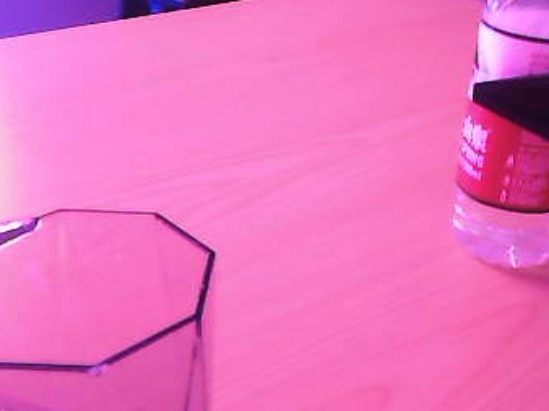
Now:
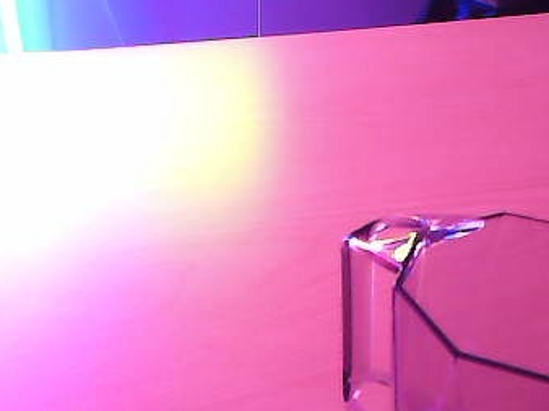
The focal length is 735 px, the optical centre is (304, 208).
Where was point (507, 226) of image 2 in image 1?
[67, 222]
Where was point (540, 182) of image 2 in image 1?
[191, 169]
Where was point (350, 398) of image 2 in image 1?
out of view
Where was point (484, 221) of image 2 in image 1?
[40, 221]
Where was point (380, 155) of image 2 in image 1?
[31, 165]
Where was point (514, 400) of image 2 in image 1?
[35, 395]
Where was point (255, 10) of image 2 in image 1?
out of view
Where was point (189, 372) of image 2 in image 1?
out of view
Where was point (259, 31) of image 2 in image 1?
out of view
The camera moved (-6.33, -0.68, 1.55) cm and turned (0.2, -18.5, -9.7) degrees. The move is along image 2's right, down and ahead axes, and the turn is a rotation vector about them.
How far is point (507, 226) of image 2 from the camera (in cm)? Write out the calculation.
Match in image 1: (67, 222)
Lens distortion: small
Corrected for the turn = (67, 222) rotated by (-0.2, 18.5, 9.7) degrees = (312, 205)
Disparity in x = 312 − 507 = -195 px
Pixels from centre = 312 − 304 = 8 px
Depth = (focal length × move right − pixels from centre × move ahead) ÷ disparity = (735 × (-6.33) − 8 × 1.55) ÷ (-195) = (-4652.55 − 12.4) ÷ (-195) = -4664.95 ÷ (-195) = 23.9 cm
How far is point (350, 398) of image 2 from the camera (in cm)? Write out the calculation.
Match in image 1: out of view, so can't triangulate
Estimated depth ≈ 27.4 cm
